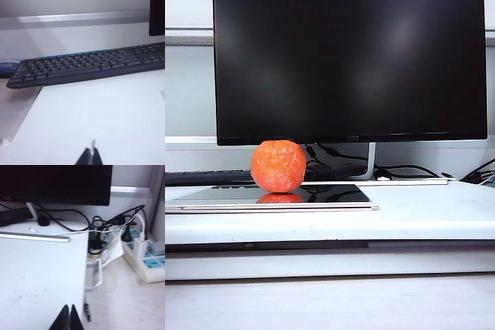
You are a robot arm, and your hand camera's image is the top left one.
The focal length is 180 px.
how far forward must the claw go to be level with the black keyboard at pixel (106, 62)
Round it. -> 31 cm
